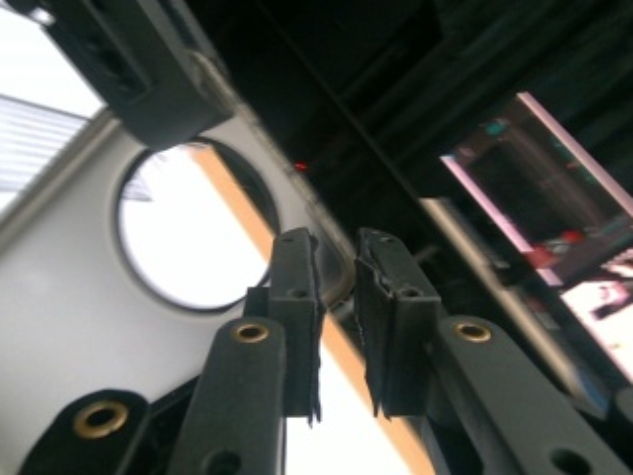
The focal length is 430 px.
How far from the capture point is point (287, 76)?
1467 millimetres

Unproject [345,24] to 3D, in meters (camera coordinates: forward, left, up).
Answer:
(1.578, -0.103, 0.781)

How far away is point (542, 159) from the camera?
1.528 m

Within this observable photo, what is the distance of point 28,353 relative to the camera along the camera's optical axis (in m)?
0.159

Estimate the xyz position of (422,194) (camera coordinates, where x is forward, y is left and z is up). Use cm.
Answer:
(204.4, -49.3, 20.0)

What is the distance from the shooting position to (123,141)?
0.132 metres

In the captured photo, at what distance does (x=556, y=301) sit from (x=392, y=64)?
41.44 inches

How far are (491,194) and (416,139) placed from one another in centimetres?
56.6

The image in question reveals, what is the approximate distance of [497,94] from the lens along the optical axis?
187.4 centimetres

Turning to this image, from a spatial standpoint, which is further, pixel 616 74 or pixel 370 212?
pixel 370 212

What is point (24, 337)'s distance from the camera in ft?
0.518

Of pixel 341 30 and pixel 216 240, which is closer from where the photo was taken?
pixel 216 240

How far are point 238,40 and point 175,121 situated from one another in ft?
4.899

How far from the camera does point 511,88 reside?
6.030 feet

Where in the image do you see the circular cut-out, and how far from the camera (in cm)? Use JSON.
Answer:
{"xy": [188, 228], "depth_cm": 39.8}

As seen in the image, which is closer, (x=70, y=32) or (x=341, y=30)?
(x=70, y=32)

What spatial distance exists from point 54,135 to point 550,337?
4.817 feet

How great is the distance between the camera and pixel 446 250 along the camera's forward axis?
3.687 feet
